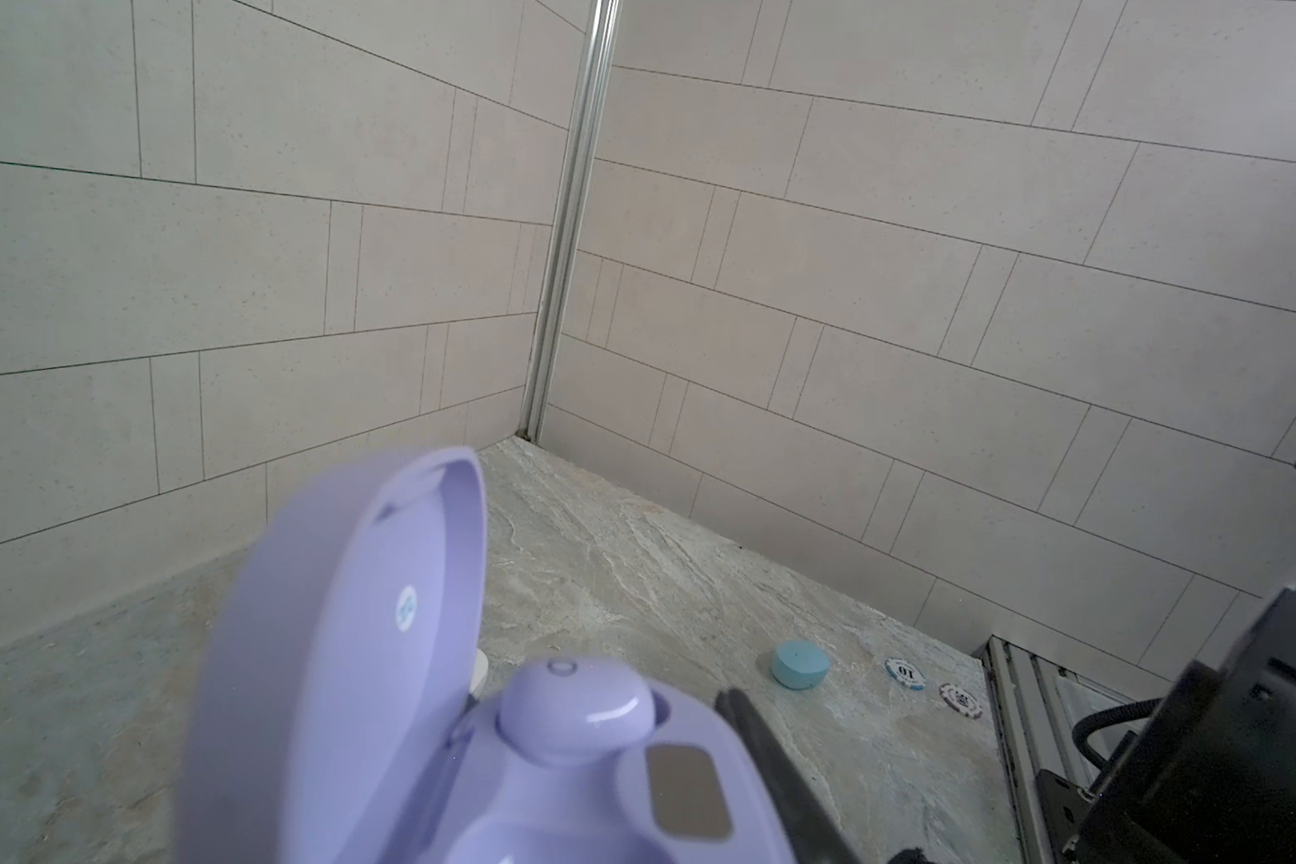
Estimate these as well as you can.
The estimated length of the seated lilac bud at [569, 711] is 2.2 cm.
